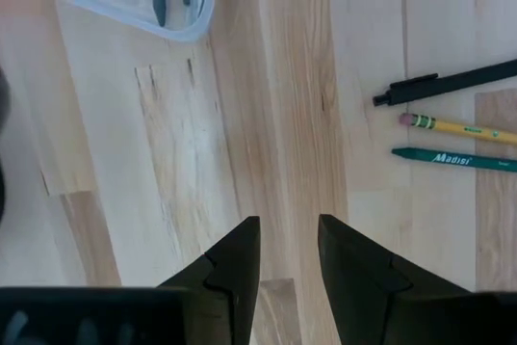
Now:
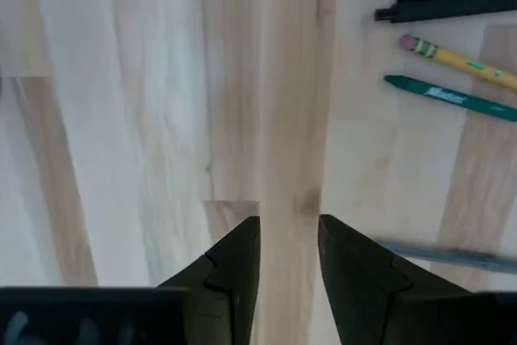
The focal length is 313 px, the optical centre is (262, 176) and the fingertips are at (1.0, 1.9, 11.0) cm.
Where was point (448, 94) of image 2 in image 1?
[454, 158]
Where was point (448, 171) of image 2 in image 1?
[470, 225]
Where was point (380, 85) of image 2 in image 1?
[389, 158]
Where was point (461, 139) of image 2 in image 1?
[476, 195]
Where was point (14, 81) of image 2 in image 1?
[63, 197]
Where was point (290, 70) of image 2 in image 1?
[305, 156]
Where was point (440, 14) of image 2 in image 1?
[431, 94]
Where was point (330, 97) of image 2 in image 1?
[346, 175]
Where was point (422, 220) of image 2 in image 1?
[458, 271]
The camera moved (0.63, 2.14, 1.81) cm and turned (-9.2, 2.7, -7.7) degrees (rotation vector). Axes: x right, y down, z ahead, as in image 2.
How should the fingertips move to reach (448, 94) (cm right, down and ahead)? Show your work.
Match in image 1: (454, 158)
Lens distortion: small
Without the rotation = (454, 158) rotated by (9.2, -2.7, 7.7) degrees = (441, 133)
Parallax in y = 133 − 94 = 39 px
Pixels from centre = 133 − 176 = -43 px
Depth = (focal length × move down − pixels from centre × move ahead) / parallax = (313 × 2.14 − (-43) × 1.81) / 39 = (669.82 − (-77.83)) / 39 = 747.65 / 39 = 19.2 cm
Right of the camera = (x − centre x) × depth / focal length = (448 − 262) × 19.2 / 313 = 11.4 cm
Down from the camera = (y − centre y) × depth / focal length = (94 − 176) × 19.2 / 313 = -5.0 cm
Offset = (right, down, depth) − fingertips = (11.4, -5.0, 19.2) − (1.0, 1.9, 11.0) = (10.4, -6.9, 8.2) cm
Between the fingers? no
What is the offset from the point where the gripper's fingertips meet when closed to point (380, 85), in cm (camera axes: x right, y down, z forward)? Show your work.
Match in image 1: (389, 158)
Lens distortion: small
Without the rotation = (389, 158) rotated by (9.2, -2.7, 7.7) degrees = (379, 124)
Parallax in y = 124 − 85 = 39 px
Pixels from centre = 124 − 176 = -52 px
Depth = (focal length × move down − pixels from centre × move ahead) / parallax = (313 × 2.14 − (-52) × 1.81) / 39 = (669.82 − (-94.12)) / 39 = 763.94 / 39 = 19.6 cm
Right of the camera ≈ 7.5 cm
Down from the camera ≈ -5.8 cm
Offset = (right, down, depth) − fingertips = (7.5, -5.8, 19.6) − (1.0, 1.9, 11.0) = (6.5, -7.7, 8.6) cm
Between the fingers? no
